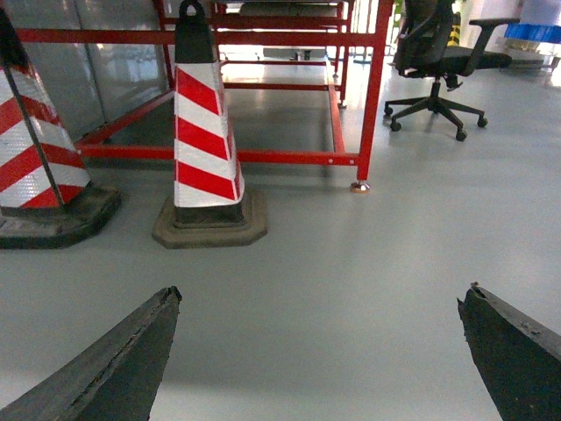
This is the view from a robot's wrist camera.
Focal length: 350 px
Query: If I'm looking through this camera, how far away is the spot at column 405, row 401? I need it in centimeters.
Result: around 68.7 centimeters
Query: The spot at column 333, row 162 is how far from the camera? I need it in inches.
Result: around 53.8 inches
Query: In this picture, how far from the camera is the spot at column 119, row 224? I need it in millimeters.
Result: around 1208 millimeters
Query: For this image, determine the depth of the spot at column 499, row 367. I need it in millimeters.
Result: around 83 millimeters
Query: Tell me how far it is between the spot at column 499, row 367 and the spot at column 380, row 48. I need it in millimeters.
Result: around 1226 millimeters
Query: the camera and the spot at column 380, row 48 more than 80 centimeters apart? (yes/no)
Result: yes
